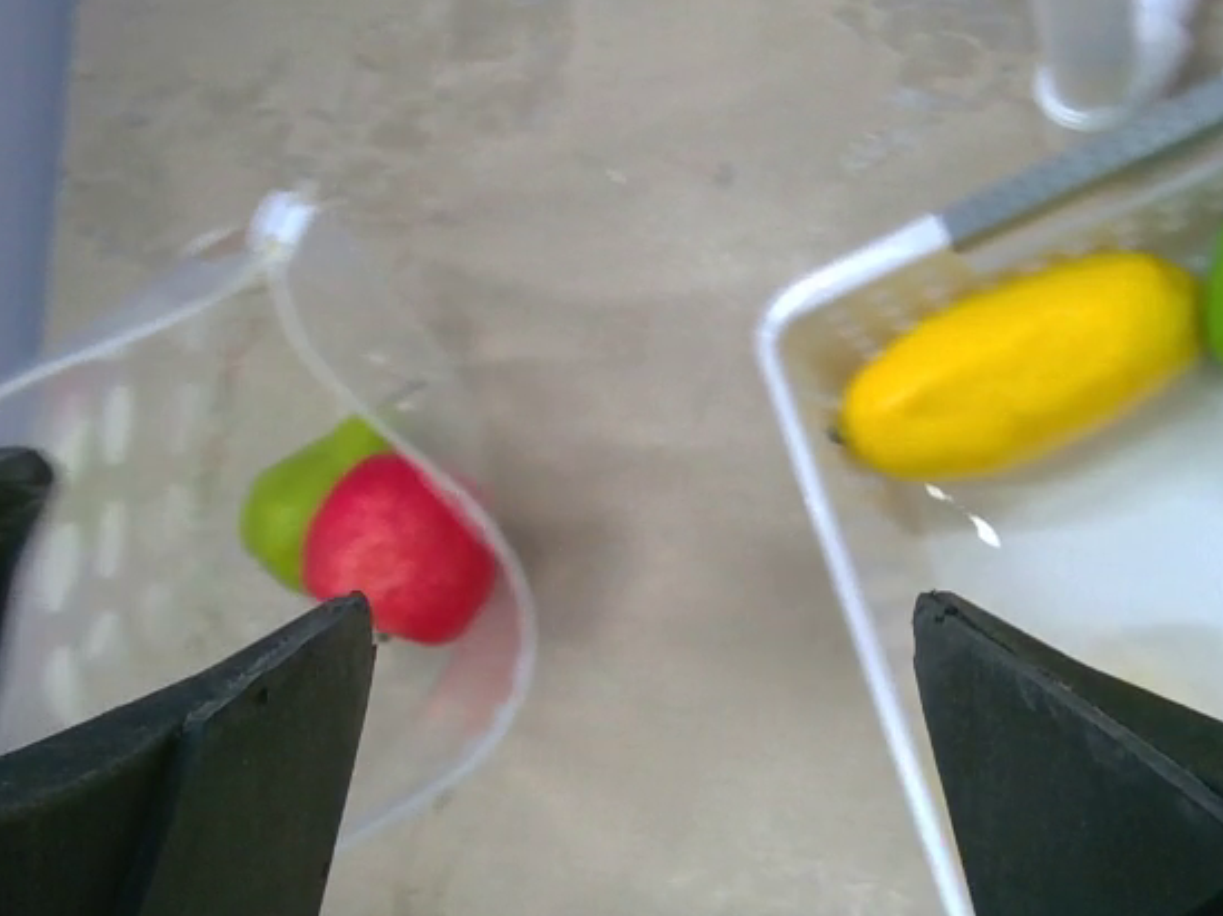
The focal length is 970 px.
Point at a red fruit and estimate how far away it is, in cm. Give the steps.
Pixel: (397, 549)
Endpoints: (322, 507), (488, 593)
Apparent span = √((488 - 322)² + (593 - 507)²) = 187 px
True span ≈ 7.0 cm
Depth = focal length × true span / apparent span = 970 × 7.0 / 187 = 36.3 cm
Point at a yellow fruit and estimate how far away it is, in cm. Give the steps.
Pixel: (1059, 344)
Endpoints: (984, 289), (1057, 447)
Apparent span = √((1057 - 984)² + (447 - 289)²) = 174 px
True span ≈ 5.3 cm
Depth = focal length × true span / apparent span = 970 × 5.3 / 174 = 29.5 cm
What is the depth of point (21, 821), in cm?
6.8
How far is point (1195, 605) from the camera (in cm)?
31.3
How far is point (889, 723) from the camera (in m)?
0.276
